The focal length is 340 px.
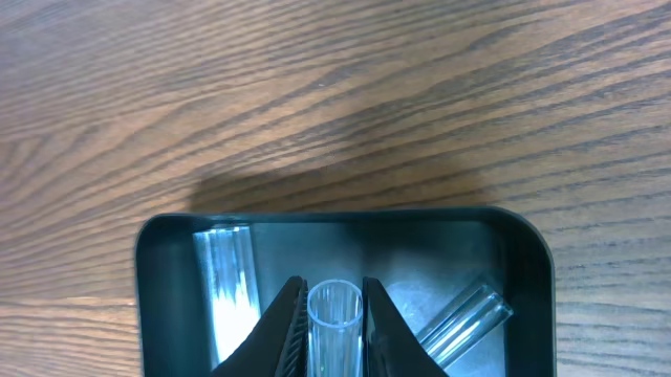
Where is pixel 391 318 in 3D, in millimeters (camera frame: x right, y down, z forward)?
(13, 29, 77)

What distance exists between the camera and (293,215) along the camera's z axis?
183 mm

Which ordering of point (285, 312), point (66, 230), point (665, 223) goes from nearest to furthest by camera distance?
point (285, 312)
point (665, 223)
point (66, 230)

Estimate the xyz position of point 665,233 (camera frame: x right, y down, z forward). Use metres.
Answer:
(0.139, 0.017, 0.143)

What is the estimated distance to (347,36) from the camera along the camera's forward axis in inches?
7.30

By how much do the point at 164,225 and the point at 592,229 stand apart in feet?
0.69

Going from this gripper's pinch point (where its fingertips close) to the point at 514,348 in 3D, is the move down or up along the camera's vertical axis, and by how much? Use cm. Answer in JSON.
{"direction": "down", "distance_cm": 4.1}

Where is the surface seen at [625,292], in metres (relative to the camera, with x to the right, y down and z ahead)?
(0.126, 0.044, 0.147)

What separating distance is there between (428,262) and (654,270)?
0.09 metres

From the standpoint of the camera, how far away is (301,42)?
19.4 centimetres

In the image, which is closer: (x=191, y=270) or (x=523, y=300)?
(x=523, y=300)

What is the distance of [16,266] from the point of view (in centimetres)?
27.8

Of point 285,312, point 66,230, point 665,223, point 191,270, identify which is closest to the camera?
point 285,312

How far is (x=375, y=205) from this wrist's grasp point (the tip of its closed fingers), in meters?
0.09

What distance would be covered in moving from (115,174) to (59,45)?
11.3cm

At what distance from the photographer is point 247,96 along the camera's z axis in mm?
205

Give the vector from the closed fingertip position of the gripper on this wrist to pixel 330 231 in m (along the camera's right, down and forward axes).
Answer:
(-0.002, -0.009, 0.089)

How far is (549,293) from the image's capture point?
13.0cm

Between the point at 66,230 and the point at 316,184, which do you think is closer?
the point at 316,184

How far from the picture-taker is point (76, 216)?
25.4cm

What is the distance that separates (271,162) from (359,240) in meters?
0.07

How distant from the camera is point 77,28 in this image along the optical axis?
9.86 inches

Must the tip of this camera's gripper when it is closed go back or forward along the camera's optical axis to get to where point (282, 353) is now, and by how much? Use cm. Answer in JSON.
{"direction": "back", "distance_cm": 2.8}

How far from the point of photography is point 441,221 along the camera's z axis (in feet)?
0.55

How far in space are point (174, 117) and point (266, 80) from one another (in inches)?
2.76

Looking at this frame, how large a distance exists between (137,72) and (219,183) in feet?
0.33

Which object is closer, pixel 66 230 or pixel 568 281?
pixel 568 281
